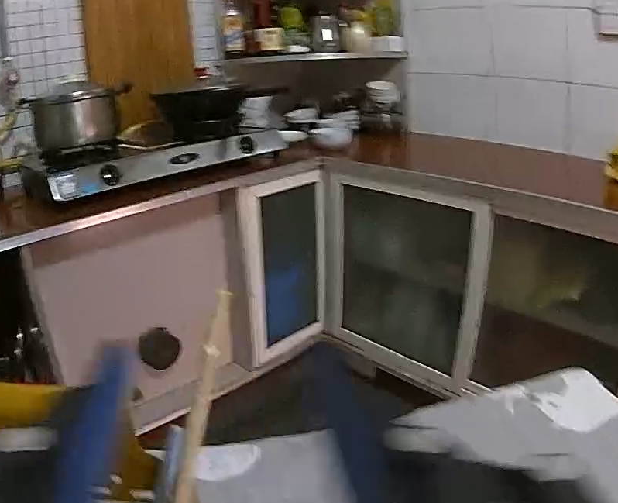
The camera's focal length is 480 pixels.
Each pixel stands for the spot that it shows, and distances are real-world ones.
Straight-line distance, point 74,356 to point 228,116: 0.81 m.
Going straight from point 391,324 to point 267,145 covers 0.68 m.
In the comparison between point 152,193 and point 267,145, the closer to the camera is point 152,193.
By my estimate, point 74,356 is 1.06 m from the camera.
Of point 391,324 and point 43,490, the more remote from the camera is point 391,324.
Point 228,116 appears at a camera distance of 1.37 m.
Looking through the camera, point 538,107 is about 1.46 m away.
